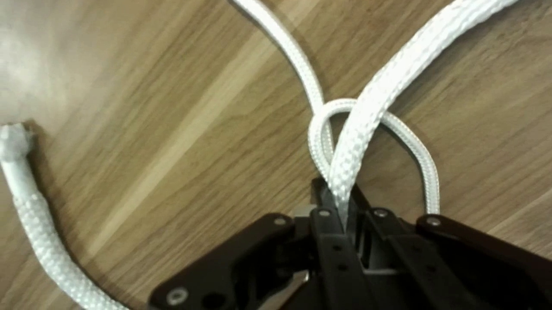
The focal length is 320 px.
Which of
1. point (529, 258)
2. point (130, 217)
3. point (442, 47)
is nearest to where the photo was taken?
point (529, 258)

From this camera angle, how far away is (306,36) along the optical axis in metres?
0.143

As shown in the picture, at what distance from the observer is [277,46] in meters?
0.145

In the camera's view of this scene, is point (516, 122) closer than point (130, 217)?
Yes

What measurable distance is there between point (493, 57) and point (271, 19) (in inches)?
4.01

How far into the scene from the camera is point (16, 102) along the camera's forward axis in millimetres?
160

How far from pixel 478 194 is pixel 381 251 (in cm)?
9.3

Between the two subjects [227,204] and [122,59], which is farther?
[227,204]

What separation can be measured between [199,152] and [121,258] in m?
0.089

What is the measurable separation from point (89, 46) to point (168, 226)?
10.2 centimetres

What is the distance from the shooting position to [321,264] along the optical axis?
9.0 cm

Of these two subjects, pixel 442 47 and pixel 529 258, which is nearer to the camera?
pixel 529 258

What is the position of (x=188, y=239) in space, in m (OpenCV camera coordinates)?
(-0.053, 0.049, 0.187)

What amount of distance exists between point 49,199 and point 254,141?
0.409 ft

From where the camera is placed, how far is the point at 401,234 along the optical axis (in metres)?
0.108

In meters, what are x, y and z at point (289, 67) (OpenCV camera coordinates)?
(0.006, -0.042, 0.148)

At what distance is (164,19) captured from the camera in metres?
0.142

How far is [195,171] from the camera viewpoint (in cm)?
17.0

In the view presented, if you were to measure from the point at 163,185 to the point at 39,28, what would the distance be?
9.3cm

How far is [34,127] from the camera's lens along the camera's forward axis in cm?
16.5

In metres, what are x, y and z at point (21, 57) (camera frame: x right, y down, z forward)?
(-0.122, -0.047, 0.151)

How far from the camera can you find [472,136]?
0.515 ft

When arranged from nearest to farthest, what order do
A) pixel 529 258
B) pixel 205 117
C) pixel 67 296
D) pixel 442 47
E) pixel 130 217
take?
1. pixel 529 258
2. pixel 442 47
3. pixel 205 117
4. pixel 130 217
5. pixel 67 296
